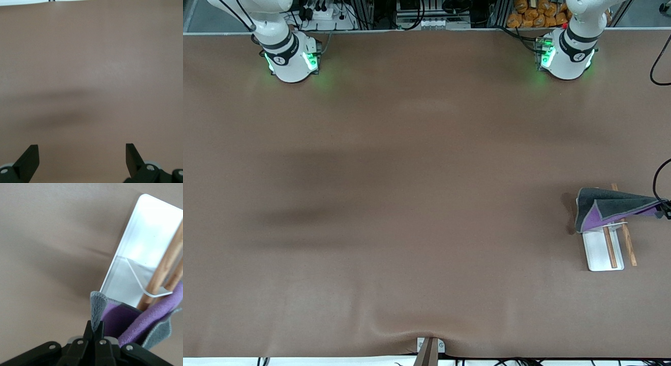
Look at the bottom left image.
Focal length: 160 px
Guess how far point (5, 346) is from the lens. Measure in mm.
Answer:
431
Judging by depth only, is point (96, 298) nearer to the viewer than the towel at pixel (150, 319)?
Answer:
Yes
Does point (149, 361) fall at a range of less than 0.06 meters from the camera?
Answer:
No
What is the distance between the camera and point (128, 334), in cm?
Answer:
18.6
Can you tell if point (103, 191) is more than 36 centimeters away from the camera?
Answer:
No
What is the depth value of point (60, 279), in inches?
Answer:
13.8
